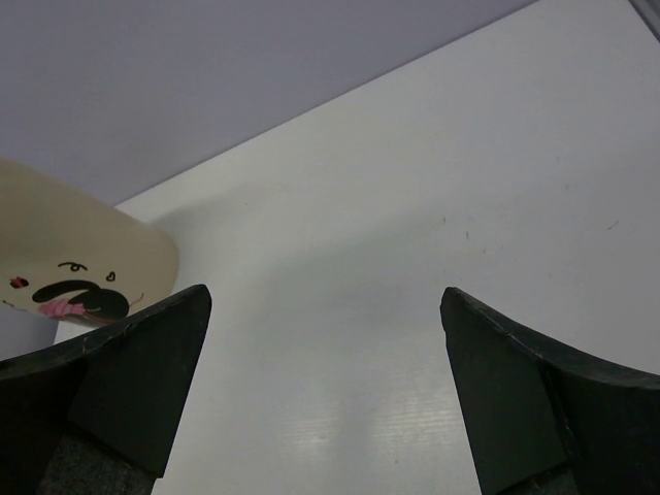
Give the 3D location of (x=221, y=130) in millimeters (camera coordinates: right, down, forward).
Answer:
(-213, -206, 727)

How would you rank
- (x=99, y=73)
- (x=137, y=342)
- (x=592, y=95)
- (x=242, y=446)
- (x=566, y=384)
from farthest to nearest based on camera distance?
1. (x=99, y=73)
2. (x=242, y=446)
3. (x=592, y=95)
4. (x=137, y=342)
5. (x=566, y=384)

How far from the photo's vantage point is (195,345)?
139mm

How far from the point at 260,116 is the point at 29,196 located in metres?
0.361

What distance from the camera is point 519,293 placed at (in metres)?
0.430

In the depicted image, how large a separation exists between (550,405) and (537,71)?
0.559m

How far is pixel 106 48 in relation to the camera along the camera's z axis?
57.5 centimetres

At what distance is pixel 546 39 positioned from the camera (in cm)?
53.1

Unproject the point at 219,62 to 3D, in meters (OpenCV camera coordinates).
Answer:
(-0.181, -0.275, 0.607)

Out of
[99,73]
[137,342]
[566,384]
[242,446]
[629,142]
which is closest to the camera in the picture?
[566,384]

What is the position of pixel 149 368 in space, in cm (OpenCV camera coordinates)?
(-5.0, 3.3, 10.6)

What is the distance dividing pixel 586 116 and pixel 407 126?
222 millimetres

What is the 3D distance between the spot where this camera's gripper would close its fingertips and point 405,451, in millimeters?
348

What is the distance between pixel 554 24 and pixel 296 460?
0.647m

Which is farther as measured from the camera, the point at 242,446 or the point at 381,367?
the point at 242,446

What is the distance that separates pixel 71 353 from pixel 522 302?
1.390 ft

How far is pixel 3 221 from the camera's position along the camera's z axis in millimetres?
492

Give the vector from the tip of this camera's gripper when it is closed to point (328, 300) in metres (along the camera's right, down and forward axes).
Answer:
(-0.008, 0.055, 0.387)

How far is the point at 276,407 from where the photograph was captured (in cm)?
51.4

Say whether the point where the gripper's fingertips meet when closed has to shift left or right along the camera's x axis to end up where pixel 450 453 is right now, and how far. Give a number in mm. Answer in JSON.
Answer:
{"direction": "right", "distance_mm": 117}

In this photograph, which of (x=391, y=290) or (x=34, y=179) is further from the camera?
(x=34, y=179)

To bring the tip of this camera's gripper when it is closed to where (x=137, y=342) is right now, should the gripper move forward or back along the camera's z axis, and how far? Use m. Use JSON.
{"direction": "back", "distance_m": 0.048}

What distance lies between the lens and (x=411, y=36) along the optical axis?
591 millimetres

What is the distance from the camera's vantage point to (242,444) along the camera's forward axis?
0.517 metres

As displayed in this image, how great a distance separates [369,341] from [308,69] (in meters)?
0.423

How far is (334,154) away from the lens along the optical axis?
62.8 cm

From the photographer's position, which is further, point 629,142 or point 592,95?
point 592,95
